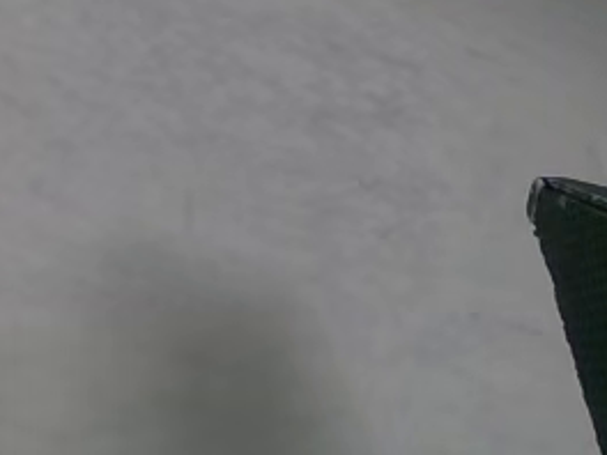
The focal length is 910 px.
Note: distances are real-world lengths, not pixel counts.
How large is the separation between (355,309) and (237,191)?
0.03 metres

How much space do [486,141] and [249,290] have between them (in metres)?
0.08

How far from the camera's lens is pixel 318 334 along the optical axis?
14.7cm

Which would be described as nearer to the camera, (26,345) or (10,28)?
(26,345)

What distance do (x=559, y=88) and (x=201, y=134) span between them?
10.5 centimetres

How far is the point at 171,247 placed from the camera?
146mm

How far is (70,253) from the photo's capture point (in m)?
0.14

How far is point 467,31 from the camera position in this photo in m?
0.24

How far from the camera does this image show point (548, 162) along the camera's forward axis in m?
0.21

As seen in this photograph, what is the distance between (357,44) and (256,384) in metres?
0.10

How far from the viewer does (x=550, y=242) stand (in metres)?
0.11

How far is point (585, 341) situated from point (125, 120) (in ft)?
0.31

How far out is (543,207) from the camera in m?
0.11

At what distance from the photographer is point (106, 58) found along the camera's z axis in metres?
0.17

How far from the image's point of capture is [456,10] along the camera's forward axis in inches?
9.65

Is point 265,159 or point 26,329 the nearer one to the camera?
point 26,329

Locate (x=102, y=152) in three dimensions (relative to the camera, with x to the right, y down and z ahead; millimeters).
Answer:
(-35, -13, 155)

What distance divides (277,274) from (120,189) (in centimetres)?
3.0

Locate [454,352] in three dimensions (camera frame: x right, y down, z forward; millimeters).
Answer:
(24, 20, 156)

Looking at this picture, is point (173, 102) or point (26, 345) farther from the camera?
point (173, 102)

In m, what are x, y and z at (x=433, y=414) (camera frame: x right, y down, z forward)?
(0.019, 0.028, 0.145)
